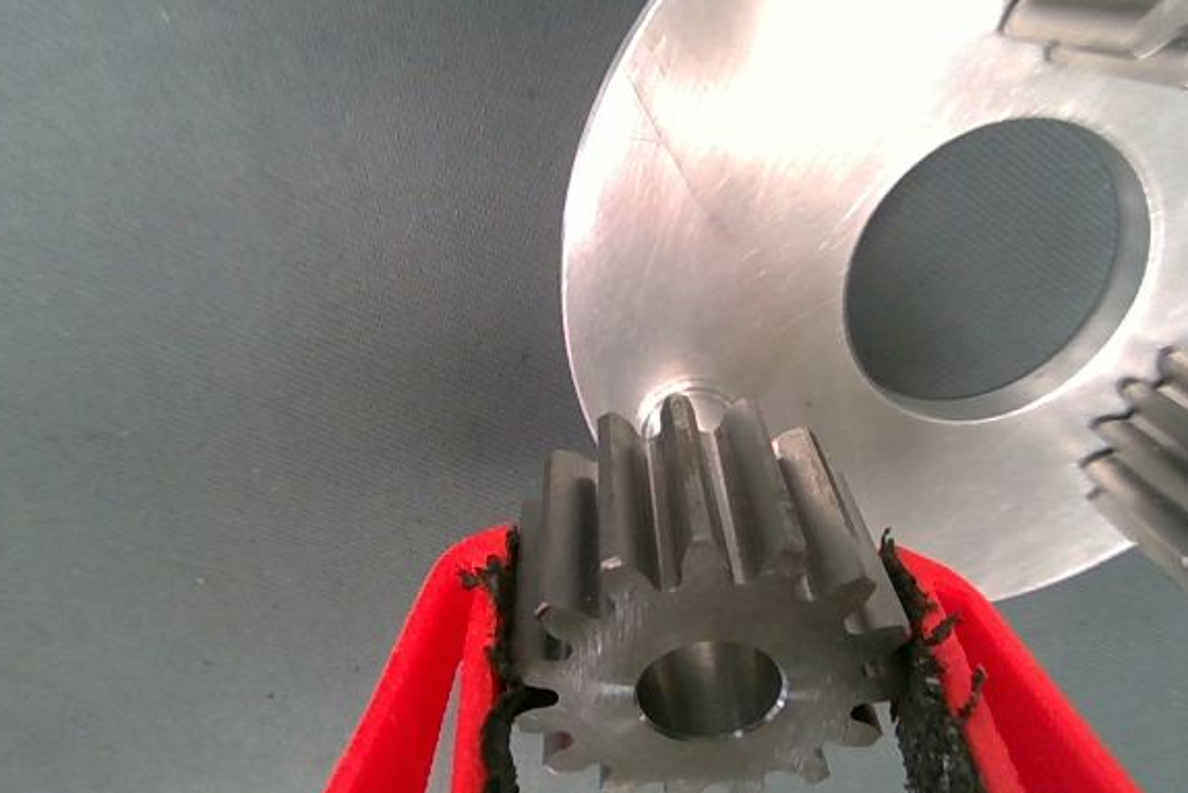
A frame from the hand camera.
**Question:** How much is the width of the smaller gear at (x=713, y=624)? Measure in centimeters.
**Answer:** 3.9cm

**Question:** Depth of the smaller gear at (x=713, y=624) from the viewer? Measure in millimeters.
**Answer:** 77mm

